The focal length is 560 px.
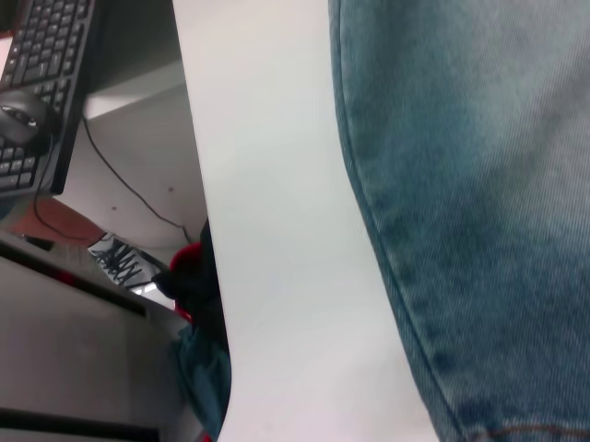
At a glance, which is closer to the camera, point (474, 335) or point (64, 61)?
point (474, 335)

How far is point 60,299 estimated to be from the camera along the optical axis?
59.3 centimetres

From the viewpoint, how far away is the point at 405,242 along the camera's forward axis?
235 millimetres

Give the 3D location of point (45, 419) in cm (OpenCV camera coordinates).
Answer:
(-23.3, 18.0, 51.4)

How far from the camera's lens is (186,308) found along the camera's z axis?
783mm

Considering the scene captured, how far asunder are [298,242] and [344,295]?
0.118 feet

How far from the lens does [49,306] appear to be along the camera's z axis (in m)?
0.572

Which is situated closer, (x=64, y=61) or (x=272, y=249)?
(x=272, y=249)

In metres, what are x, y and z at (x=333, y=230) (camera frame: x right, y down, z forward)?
(0.015, 0.004, 0.261)

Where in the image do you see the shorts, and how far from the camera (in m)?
(479, 185), 0.233 m

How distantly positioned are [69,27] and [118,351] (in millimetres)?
393

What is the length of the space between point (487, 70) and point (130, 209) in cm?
72.2

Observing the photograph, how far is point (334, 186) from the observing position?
0.270 meters

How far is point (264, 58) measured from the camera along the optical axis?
0.319m

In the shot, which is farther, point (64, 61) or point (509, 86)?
point (64, 61)

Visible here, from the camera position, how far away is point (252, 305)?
263mm

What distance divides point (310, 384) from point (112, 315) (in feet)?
1.642

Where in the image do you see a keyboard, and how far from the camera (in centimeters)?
(46, 83), 65.7 centimeters

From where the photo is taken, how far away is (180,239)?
100.0cm
